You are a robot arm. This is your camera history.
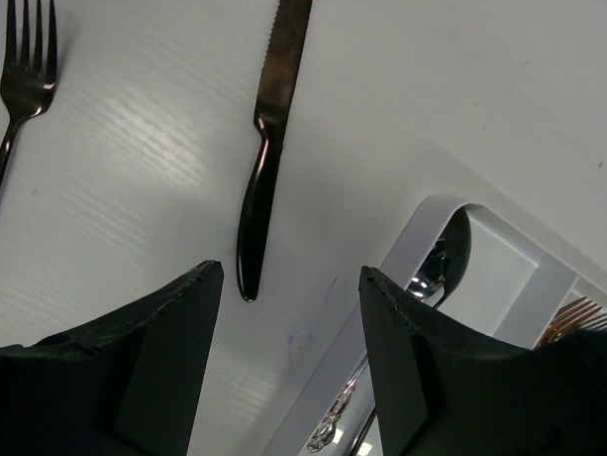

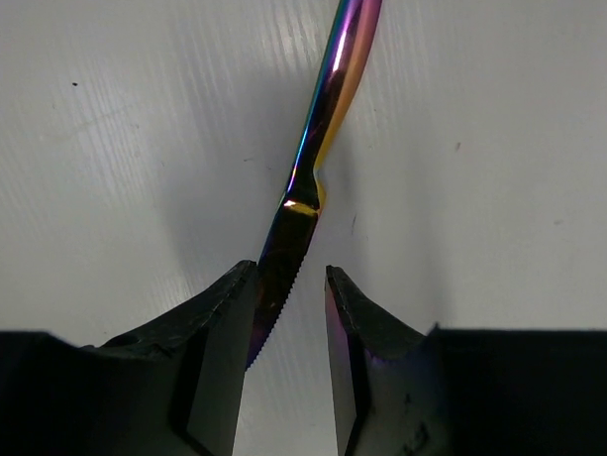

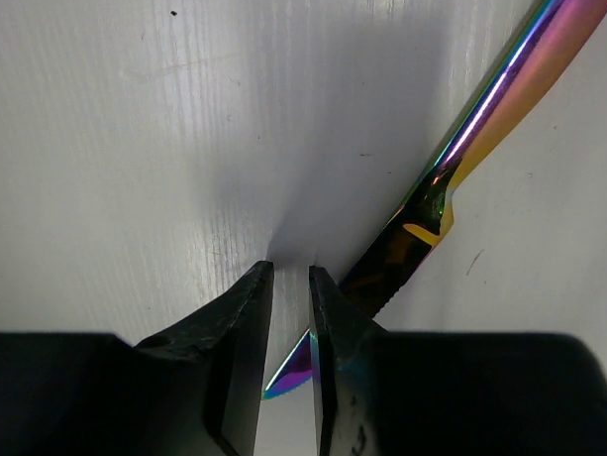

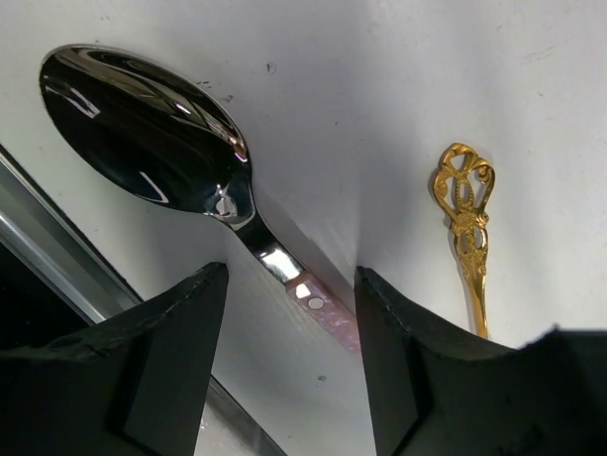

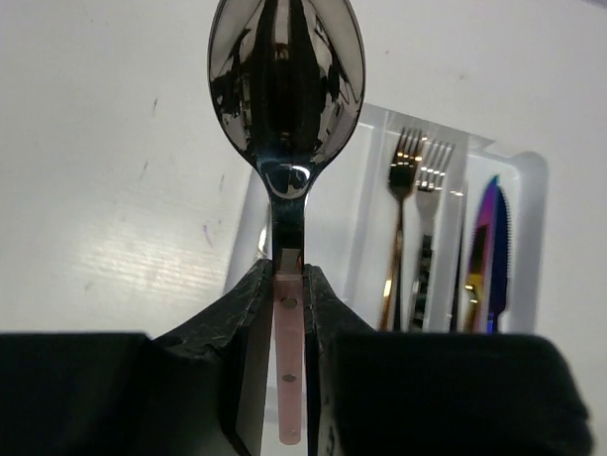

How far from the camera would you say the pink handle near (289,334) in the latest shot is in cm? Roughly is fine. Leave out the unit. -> 14
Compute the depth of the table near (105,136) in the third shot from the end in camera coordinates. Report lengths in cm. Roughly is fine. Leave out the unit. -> 14
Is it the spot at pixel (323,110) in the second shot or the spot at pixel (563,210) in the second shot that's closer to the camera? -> spot at pixel (323,110) in the second shot
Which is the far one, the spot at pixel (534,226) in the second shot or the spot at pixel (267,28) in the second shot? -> spot at pixel (534,226) in the second shot
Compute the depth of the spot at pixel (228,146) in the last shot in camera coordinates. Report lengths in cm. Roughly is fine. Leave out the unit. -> 34
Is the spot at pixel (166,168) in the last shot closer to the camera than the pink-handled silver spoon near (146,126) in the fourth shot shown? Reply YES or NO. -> NO.
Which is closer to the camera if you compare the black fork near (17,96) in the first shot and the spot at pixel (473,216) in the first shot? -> black fork near (17,96) in the first shot
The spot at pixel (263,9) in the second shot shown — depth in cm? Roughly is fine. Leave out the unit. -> 15
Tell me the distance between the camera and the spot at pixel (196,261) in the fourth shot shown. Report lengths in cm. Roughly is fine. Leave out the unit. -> 15
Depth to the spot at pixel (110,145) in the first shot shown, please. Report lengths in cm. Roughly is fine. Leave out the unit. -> 21
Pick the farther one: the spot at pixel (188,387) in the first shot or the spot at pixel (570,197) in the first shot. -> spot at pixel (570,197) in the first shot
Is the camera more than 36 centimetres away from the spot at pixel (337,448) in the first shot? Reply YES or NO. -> NO.
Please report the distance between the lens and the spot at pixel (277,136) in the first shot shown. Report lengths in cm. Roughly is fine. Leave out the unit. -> 22
